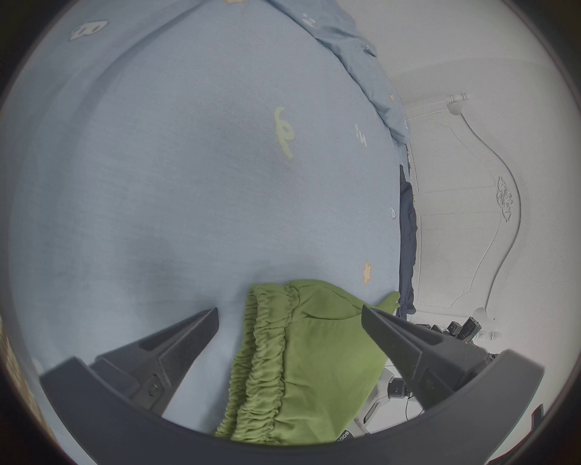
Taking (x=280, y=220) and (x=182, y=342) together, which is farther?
(x=280, y=220)

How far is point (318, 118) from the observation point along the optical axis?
0.157 metres

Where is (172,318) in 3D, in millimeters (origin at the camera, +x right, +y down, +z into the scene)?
(-62, 45, 65)

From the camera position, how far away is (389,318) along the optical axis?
7.1 centimetres

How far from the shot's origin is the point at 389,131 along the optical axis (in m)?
0.476

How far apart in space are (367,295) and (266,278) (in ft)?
0.692

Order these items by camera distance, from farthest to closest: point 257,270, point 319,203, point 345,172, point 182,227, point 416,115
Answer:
1. point 416,115
2. point 345,172
3. point 319,203
4. point 257,270
5. point 182,227

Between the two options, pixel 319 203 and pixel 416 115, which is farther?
pixel 416 115

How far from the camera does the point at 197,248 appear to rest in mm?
78

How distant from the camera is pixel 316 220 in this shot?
146 mm

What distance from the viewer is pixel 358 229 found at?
0.694 ft

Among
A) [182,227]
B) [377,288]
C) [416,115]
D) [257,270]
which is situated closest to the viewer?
[182,227]

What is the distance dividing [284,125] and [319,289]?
144mm

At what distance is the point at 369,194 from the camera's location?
24.7cm

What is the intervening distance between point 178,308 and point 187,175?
0.237 ft

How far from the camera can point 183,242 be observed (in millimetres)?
72

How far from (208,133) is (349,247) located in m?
0.183

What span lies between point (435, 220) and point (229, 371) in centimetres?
102.3

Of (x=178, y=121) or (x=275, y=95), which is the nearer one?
(x=178, y=121)

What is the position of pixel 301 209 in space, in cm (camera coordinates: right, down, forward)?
(0.9, -2.0, 13.3)

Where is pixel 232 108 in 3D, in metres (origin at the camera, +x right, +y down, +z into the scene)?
(-0.041, -0.088, 0.089)

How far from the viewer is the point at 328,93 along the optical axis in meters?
0.181

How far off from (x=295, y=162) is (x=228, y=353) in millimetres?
155
